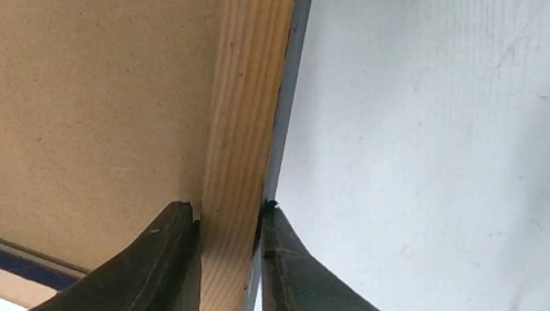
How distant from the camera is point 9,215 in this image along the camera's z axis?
17.2cm

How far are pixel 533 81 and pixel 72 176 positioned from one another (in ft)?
0.57

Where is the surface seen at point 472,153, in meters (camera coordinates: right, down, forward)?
(0.084, -0.001, 0.243)

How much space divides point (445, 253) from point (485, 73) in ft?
0.32

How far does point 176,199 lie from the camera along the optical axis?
152 mm

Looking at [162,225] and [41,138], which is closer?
[162,225]

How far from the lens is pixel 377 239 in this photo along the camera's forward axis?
27.6 cm

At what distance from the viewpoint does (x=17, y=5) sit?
13.9 centimetres

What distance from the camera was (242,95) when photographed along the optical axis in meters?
0.12

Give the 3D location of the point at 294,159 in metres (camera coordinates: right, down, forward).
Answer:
(0.009, 0.002, 0.254)

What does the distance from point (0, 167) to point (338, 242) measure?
0.549ft

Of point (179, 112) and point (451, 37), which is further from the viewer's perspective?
point (451, 37)

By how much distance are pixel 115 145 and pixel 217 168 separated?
1.46 inches

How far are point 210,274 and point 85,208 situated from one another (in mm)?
45

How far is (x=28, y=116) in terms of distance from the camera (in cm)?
15.3

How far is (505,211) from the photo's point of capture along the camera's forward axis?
258 millimetres

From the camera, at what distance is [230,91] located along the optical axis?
11.8cm

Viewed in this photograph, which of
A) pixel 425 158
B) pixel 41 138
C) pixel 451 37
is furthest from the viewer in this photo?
pixel 425 158

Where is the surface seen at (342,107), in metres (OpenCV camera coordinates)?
(0.028, -0.020, 0.236)

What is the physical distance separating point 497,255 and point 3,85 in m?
0.23

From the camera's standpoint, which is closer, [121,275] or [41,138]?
[121,275]

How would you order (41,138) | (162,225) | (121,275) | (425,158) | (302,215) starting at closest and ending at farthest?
(121,275) < (162,225) < (41,138) < (425,158) < (302,215)

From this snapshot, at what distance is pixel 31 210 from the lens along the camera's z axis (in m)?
0.17
